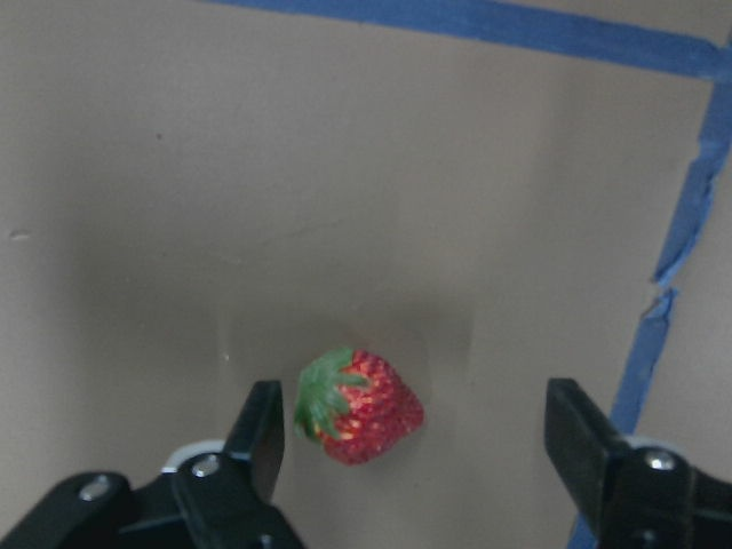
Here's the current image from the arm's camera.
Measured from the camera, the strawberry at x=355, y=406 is 0.142 m away.
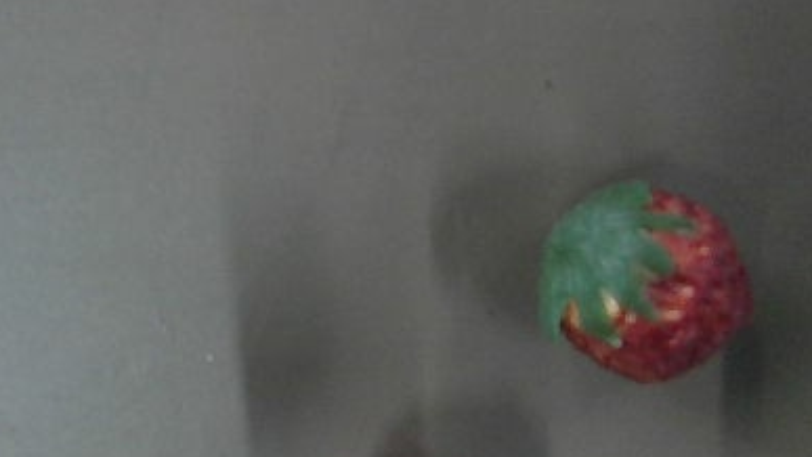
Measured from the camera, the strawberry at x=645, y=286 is 0.147 m away.
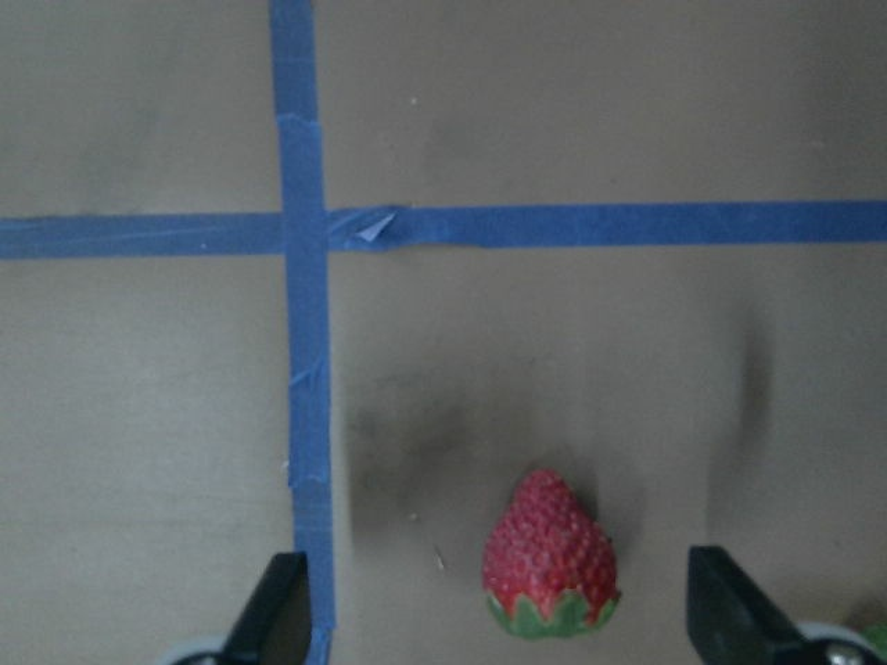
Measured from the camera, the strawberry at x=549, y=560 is 0.140 m away.
